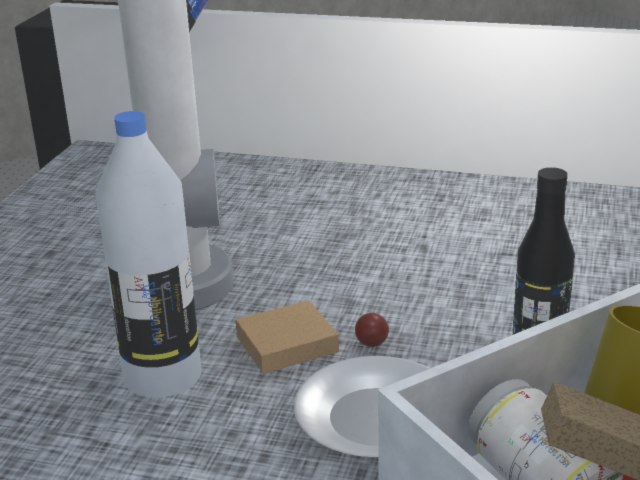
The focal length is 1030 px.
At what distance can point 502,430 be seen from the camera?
3.029ft

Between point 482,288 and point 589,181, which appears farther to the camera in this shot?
point 589,181

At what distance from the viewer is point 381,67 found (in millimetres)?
1576

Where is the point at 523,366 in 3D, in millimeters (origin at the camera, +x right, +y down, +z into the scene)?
(199, 124, 1009)

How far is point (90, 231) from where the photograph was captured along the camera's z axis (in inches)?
58.44

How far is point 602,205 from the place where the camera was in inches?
59.18

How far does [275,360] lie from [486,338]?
25.1 cm

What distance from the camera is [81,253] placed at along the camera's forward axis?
1.427m

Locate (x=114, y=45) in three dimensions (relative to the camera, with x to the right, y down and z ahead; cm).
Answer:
(-33.5, -31.7, 168.4)

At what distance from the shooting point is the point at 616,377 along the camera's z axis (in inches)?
37.08

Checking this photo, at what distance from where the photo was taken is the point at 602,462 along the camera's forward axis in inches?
33.47

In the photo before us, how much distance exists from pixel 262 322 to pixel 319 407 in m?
0.159

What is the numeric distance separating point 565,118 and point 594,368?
64.6 cm

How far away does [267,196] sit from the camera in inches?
61.69

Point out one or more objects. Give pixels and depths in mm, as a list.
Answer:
- ball [371, 329]: 1178 mm
- box [286, 336]: 1182 mm

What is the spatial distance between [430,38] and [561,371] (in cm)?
65.7

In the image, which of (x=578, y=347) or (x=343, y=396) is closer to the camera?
(x=578, y=347)

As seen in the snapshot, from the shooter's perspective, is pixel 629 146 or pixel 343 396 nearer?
pixel 343 396
